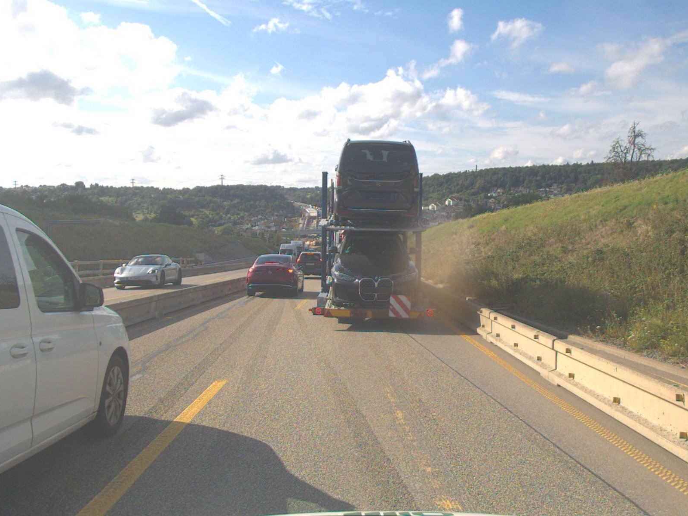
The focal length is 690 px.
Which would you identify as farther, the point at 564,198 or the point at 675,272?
the point at 564,198

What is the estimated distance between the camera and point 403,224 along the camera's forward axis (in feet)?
49.3

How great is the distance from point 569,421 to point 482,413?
0.80 meters

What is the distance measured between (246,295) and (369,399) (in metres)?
18.0

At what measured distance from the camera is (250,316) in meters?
17.2

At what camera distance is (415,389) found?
26.2 ft

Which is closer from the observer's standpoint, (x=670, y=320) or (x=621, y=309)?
(x=670, y=320)

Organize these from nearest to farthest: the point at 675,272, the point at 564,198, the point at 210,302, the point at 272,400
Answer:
1. the point at 272,400
2. the point at 675,272
3. the point at 210,302
4. the point at 564,198

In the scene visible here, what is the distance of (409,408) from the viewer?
6.97 metres

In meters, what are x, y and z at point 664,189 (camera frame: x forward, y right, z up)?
(36.74, 17.19, 3.48)

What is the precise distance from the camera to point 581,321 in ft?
46.3

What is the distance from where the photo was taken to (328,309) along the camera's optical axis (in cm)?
1385

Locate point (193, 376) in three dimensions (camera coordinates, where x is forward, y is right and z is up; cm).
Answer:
(868, -187, -141)

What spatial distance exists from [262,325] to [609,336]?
7089 millimetres

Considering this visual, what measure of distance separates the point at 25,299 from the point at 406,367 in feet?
19.6

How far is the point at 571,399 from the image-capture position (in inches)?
290

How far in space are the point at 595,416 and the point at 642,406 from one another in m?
0.46

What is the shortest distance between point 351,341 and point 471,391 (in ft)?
15.1

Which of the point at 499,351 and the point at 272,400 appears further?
the point at 499,351

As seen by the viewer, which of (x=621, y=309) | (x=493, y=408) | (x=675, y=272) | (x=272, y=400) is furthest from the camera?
(x=675, y=272)

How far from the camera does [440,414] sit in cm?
665

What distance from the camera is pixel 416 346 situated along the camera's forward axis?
38.6ft

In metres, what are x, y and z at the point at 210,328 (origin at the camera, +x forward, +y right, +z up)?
(14.31, -2.73, -1.38)
